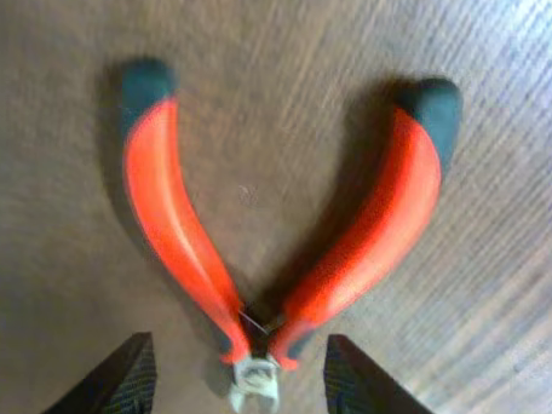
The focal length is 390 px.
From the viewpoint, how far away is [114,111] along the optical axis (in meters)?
0.088

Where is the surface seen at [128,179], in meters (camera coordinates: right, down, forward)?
(-0.033, -0.006, 0.086)

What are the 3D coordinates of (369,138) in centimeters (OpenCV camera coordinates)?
(2.2, -1.6, 9.4)

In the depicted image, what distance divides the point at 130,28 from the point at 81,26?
0.010 meters

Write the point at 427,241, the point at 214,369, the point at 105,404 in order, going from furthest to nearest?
the point at 214,369, the point at 427,241, the point at 105,404

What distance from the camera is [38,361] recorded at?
125 mm

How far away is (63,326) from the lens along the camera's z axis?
0.118 m

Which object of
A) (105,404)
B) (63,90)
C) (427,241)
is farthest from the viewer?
(427,241)

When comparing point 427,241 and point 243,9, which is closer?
point 243,9

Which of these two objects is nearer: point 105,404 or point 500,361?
point 105,404

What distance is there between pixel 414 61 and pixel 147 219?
2.70 inches

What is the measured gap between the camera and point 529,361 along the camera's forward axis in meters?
0.131

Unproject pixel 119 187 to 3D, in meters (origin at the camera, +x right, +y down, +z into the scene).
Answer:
(-0.040, -0.005, 0.097)

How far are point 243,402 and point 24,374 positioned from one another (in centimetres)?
7.7

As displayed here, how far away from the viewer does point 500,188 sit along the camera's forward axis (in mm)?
102

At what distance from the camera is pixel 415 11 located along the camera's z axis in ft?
0.270

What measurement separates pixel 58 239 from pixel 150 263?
0.086ft

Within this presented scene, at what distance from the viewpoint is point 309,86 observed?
0.289 feet

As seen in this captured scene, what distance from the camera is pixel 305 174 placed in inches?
3.85

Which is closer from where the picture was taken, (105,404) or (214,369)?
(105,404)

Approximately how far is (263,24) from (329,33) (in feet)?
0.046

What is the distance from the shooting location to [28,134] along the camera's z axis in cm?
8.9

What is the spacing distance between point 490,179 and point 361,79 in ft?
0.137
